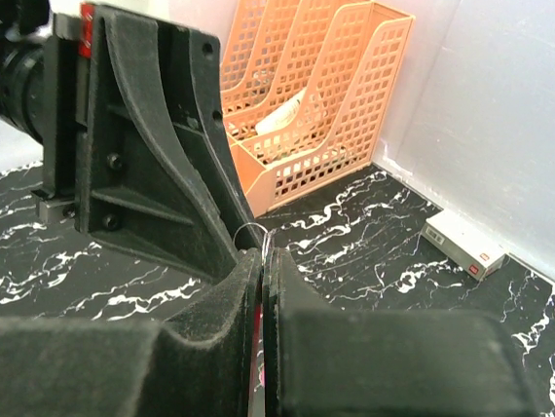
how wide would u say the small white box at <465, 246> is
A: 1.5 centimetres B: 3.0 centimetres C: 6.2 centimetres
C
